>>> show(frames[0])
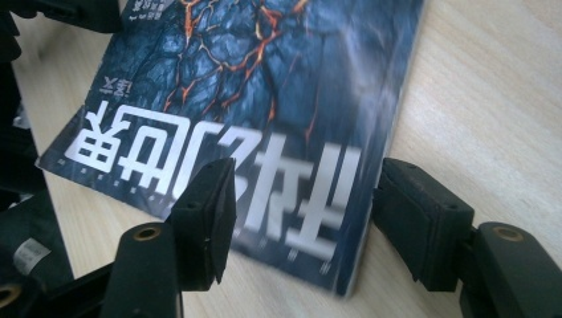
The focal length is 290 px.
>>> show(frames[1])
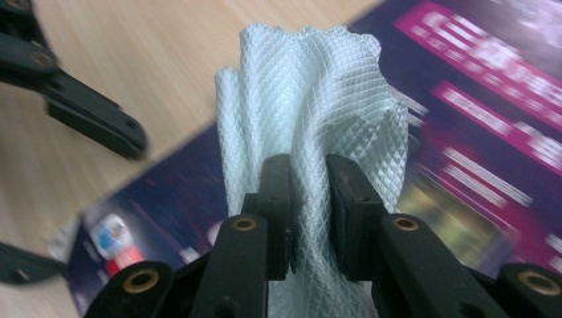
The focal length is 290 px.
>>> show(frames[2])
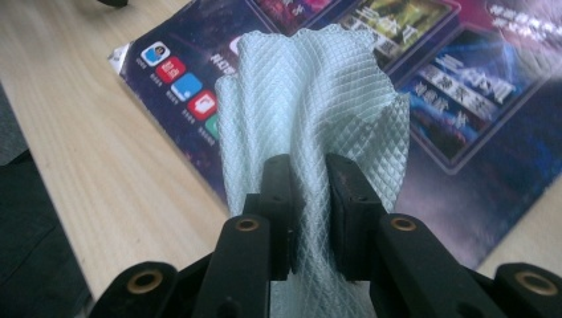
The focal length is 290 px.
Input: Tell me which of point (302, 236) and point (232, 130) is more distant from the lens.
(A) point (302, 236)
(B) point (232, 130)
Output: B
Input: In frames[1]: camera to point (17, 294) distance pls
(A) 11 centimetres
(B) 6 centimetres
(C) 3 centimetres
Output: A
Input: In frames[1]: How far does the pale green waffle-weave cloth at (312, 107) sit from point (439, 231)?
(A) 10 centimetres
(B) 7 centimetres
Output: B
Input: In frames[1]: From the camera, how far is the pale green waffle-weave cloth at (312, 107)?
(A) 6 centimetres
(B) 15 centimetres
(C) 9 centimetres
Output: C
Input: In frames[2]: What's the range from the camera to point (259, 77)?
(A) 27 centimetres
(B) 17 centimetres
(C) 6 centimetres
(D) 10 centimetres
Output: D
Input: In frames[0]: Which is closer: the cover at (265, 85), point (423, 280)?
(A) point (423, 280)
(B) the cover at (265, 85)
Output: A
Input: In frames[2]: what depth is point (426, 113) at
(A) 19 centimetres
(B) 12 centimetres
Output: B
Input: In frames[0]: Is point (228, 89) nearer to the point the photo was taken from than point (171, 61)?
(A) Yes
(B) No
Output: A
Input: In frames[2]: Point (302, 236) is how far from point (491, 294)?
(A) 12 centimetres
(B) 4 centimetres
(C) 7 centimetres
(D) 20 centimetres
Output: B
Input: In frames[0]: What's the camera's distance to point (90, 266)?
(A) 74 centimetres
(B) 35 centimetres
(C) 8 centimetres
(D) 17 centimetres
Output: D
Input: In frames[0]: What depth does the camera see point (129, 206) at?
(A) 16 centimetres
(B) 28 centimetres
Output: A
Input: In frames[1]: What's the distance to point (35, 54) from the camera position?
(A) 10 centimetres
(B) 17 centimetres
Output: A
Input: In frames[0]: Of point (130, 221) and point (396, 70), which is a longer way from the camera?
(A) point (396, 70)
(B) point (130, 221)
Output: B
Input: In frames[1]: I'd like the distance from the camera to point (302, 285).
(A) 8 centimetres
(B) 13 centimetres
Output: A
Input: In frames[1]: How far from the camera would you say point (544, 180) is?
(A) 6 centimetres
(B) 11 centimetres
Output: B
